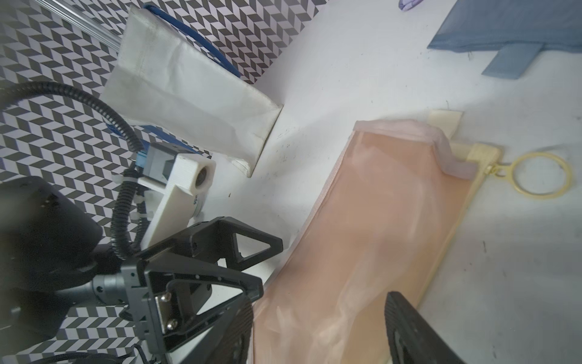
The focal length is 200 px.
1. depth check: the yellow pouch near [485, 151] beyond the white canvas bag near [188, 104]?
Nope.
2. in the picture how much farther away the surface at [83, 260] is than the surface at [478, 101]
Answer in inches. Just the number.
1.5
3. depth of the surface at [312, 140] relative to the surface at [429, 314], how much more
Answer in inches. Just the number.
6.1
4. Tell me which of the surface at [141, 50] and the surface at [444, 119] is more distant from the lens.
surface at [141, 50]
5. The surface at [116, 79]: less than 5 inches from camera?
Nope.
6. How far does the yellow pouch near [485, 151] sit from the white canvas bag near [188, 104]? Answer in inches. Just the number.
15.3
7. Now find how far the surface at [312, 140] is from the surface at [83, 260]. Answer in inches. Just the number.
10.1
